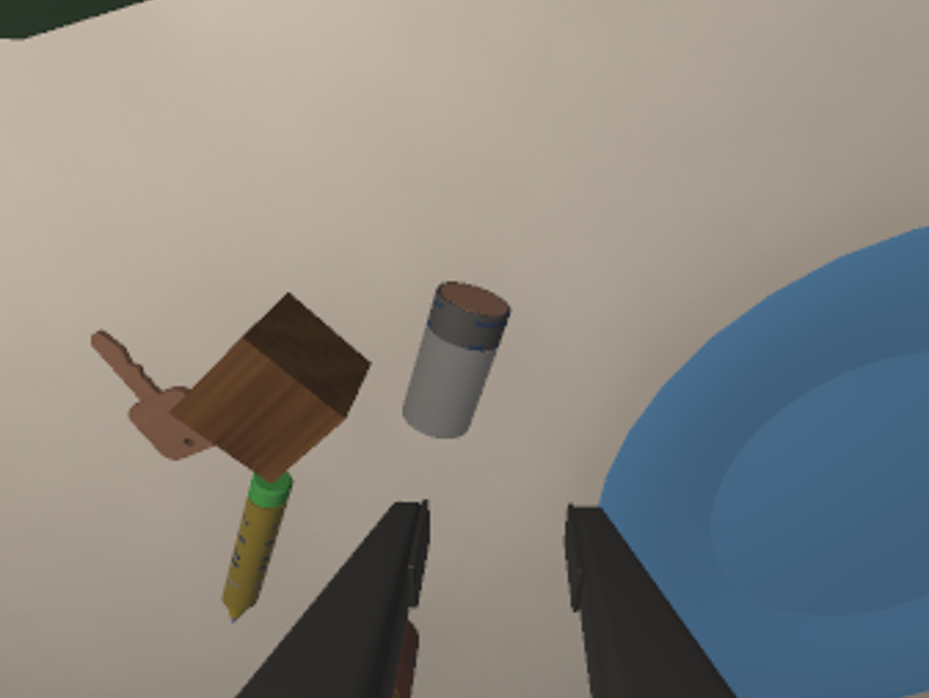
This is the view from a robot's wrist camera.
How far does the hand need to go straight ahead to be even with the spot at pixel <530, 442>?
a. 0.053m b. 0.026m c. 0.109m
c. 0.109m
Which is more near to the fingers, the cube at <277, 390> or the key?
a. the key b. the cube
b. the cube
Give me the in-plane correction for aiming the gripper at the marker.
a. left: 0.106m, down: 0.095m b. right: 0.106m, up: 0.095m c. left: 0.106m, up: 0.095m d. right: 0.106m, down: 0.095m
a. left: 0.106m, down: 0.095m
how far r the fingers from the battery
a. 0.040m b. 0.020m c. 0.009m d. 0.083m
d. 0.083m
How far do the fingertips need to slide left or right to match up with the spot at pixel <530, 442>?
right: 0.010m
